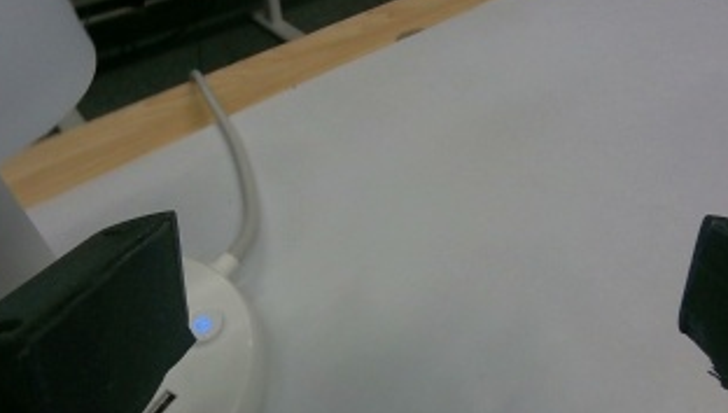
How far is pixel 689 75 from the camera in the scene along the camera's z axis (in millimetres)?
372

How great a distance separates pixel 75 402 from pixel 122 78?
1.81 metres

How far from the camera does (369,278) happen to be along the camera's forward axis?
0.25 m

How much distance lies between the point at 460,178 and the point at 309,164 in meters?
0.09

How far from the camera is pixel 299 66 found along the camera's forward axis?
16.83 inches

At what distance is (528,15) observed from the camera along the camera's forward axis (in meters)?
0.46

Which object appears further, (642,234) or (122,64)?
(122,64)

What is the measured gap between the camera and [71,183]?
13.43 inches

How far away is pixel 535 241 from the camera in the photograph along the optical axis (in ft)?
0.85

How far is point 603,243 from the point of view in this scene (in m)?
0.26

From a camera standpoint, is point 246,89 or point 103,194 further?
point 246,89

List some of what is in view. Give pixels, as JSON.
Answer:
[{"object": "small blue-lit button", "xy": [201, 325]}]

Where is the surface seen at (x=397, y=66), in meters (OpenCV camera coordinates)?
(0.027, -0.109, 0.396)

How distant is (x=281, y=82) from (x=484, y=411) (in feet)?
0.99

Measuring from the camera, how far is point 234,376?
183 millimetres

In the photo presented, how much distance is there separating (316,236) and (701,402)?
0.19 m

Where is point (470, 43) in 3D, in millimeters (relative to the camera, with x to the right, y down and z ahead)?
(89, -136, 420)

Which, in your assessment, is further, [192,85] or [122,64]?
[122,64]
